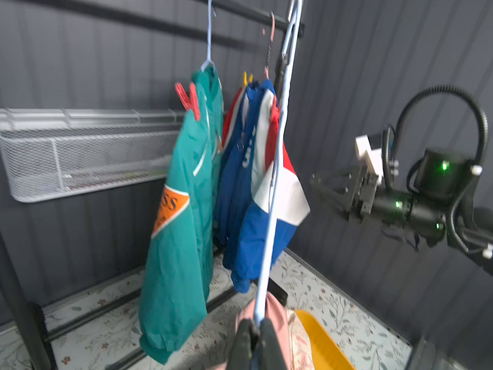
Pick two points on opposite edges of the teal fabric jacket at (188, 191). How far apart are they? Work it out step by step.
Physical span ≈ 49.1 cm
Edge pixels: (165, 362), (205, 68)
Apparent span = √((205 - 165)² + (362 - 68)²) = 297 px
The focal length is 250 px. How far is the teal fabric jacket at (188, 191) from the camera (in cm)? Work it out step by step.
Depth = focal length × physical span / apparent span = 250 × 49.1 / 297 = 41.3 cm
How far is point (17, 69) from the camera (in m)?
0.438
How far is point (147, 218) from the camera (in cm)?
77.1
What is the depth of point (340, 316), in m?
0.775
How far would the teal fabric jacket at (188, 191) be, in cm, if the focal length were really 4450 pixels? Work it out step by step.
Depth = focal length × physical span / apparent span = 4450 × 49.1 / 297 = 735.7 cm
